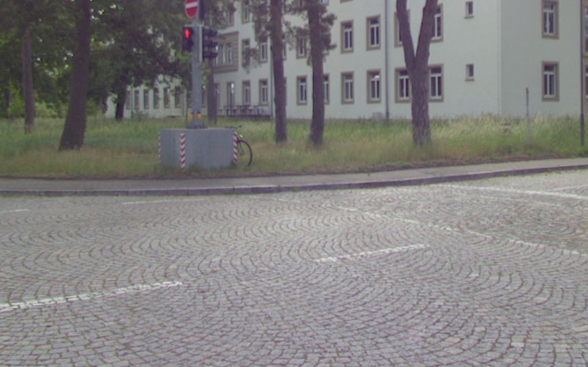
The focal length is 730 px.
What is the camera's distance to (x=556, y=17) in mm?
40997

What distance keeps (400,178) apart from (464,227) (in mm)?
7404

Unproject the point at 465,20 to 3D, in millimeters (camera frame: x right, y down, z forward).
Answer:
(9834, -9024, 40737)

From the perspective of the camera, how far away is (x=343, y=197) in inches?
560

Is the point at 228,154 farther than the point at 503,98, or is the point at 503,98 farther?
the point at 503,98

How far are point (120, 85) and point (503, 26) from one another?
35371mm

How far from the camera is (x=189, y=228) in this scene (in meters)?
10.1

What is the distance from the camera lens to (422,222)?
10.3 m

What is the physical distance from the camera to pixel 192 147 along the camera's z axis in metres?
16.9

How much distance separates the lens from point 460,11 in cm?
4097

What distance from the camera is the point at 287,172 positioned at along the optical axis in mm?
17676

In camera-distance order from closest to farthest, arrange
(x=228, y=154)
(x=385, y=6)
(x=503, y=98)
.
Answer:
(x=228, y=154), (x=503, y=98), (x=385, y=6)

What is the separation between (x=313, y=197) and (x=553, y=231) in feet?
19.1

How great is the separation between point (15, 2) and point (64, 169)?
4553 millimetres

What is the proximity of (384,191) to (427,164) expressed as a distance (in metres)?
3.70

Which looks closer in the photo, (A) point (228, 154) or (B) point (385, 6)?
(A) point (228, 154)

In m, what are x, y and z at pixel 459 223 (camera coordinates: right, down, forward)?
(2.35, 0.55, 10.34)

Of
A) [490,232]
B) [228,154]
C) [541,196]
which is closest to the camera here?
[490,232]

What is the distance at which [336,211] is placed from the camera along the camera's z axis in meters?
11.6

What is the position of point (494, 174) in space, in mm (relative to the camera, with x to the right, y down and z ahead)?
(4957, -218, 17857)

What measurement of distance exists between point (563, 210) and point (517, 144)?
34.6 feet

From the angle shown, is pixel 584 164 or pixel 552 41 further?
pixel 552 41

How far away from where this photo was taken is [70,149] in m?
23.6
